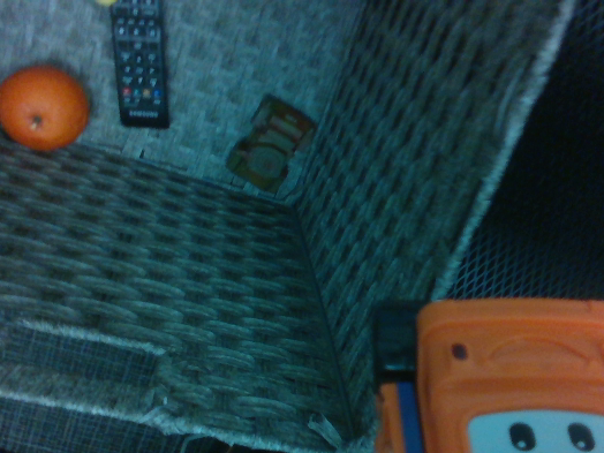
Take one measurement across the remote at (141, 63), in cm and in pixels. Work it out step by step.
Real size ≈ 4.3 cm
Opposite edges: (116, 65), (164, 63)
Size in pixels = sqrt((164 - 116)^2 + (65 - 63)^2) = 48 px
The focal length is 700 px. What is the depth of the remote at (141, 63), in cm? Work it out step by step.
Depth = focal length * real size / size in pixels = 700 * 4.3 / 48 = 62.7 cm
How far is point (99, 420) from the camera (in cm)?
97.9
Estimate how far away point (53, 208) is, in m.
0.57
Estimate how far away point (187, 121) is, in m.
0.68
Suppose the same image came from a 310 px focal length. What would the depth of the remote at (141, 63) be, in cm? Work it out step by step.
Depth = focal length * real size / size in pixels = 310 * 4.3 / 48 = 27.8 cm
